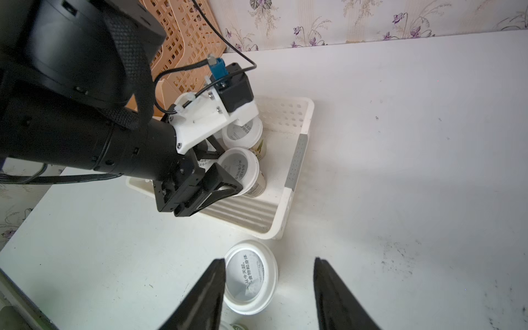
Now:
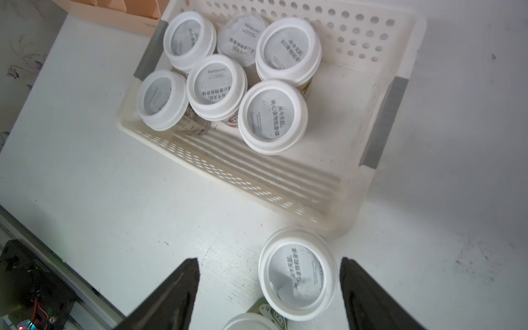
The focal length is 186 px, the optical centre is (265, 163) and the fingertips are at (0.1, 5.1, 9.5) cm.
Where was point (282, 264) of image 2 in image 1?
[238, 272]
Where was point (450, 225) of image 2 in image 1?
[371, 232]
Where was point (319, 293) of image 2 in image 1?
[261, 286]
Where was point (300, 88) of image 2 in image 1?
[252, 149]
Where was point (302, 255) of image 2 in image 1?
[250, 259]
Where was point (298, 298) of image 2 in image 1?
[248, 295]
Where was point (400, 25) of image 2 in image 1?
[303, 106]
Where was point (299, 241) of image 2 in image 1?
[246, 246]
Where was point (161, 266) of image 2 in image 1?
[144, 309]
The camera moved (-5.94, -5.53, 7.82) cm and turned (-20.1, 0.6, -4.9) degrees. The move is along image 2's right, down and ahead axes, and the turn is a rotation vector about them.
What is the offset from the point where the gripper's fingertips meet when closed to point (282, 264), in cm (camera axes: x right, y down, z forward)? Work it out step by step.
In image 1: (238, 272)
Lens distortion: small
Without the rotation = (238, 272) rotated by (20.1, -0.6, 4.9) degrees = (234, 195)
Parallax in y = 195 - 264 = -69 px
Pixels from centre = 195 - 163 = 32 px
Depth = (focal length · move down - pixels from centre · move ahead) / parallax = (186 · (-5.53) - 32 · 7.82) / (-69) = (-1028.58 - 250.24) / (-69) = -1278.82 / (-69) = 18.5 cm
Right of the camera ≈ 1.6 cm
Down from the camera ≈ 9.3 cm
From the fingertips = (right, down, depth) - fingertips = (1.6, 9.3, 18.5) - (0.1, 5.1, 9.5) = (1.5, 4.2, 9.0) cm
Would the fingertips close on that exact spot? no
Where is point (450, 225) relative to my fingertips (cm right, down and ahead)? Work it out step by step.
In image 1: (371, 232)
Lens distortion: small
Without the rotation = (371, 232) rotated by (20.1, -0.6, 4.9) degrees = (358, 172)
Parallax in x = 358 - 450 = -92 px
Pixels from centre = 358 - 265 = 93 px
Depth = (focal length · move right - pixels from centre · move ahead) / parallax = (186 · (-5.94) - 93 · 7.82) / (-92) = (-1104.84 - 727.26) / (-92) = -1832.1 / (-92) = 19.9 cm
Right of the camera ≈ 19.8 cm
Down from the camera ≈ 6.2 cm
From the fingertips = (right, down, depth) - fingertips = (19.8, 6.2, 19.9) - (0.1, 5.1, 9.5) = (19.7, 1.1, 10.4) cm
Would the fingertips close on that exact spot? no
